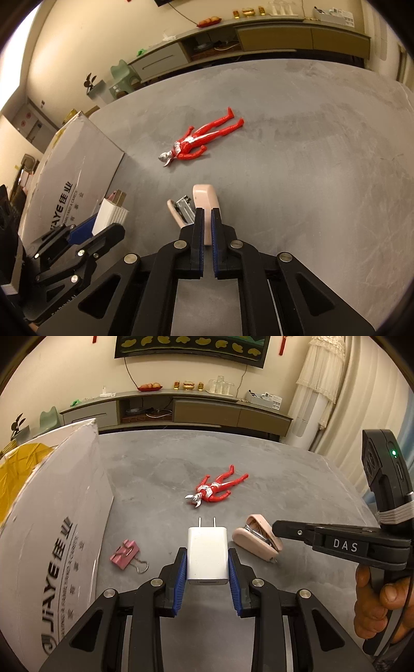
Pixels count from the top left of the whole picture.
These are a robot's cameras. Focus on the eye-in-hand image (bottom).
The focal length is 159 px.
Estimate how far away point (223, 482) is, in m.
0.264
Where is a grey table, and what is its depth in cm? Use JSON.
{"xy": [284, 480], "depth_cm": 30.6}
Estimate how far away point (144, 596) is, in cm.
6.5
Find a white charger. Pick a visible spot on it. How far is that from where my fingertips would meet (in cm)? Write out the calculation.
Where the fingertips would meet: pixel (206, 552), depth: about 13.1 cm
White charger: pixel (207, 553), depth: about 11.1 cm
Ahead = object depth - fingertip depth = 11.1 - 13.1 = -2.0 cm
Right of the fingertips: about 0.1 cm
Down from the fingertips: about -0.5 cm
Distance = sqrt(ahead^2 + right^2 + down^2) = sqrt((-2.0)^2 + 0.1^2 + (-0.5)^2) = 2.1 cm
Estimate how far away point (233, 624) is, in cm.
12.6
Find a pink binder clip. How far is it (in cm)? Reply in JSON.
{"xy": [125, 554], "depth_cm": 14.5}
